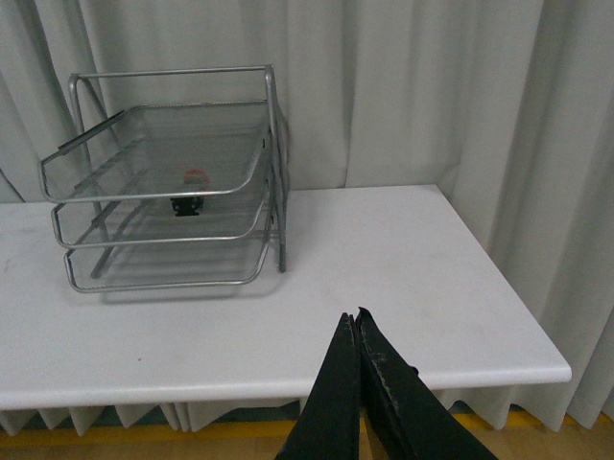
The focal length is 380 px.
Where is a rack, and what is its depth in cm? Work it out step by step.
Pixel: (139, 225)
Endpoints: (42, 185), (287, 174)
Span in the image = √((287 − 42)² + (185 − 174)²) = 245 px
Physical span ≈ 39.0 cm
Depth = focal length × physical span ÷ span in the image = 380 × 39.0 ÷ 245 = 60.5 cm
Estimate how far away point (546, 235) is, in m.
0.75
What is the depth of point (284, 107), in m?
0.69
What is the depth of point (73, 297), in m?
0.53
